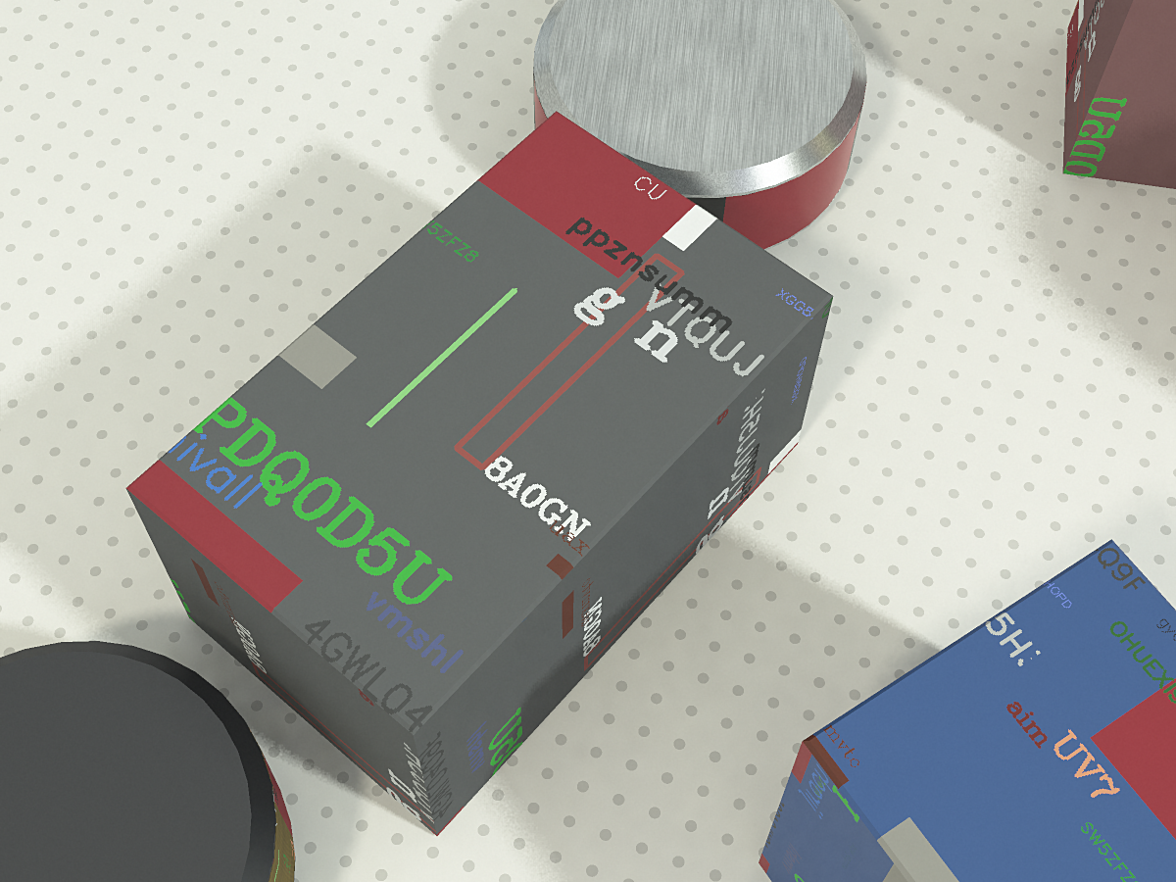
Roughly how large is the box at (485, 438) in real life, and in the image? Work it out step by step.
True size ≈ 14.0 cm
Edges: (262, 682), (699, 207)
Apparent size = √((699 - 262)² + (682 - 207)²) = 645 px
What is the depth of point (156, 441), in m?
0.40
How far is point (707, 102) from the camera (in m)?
0.41
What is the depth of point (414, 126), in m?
0.45
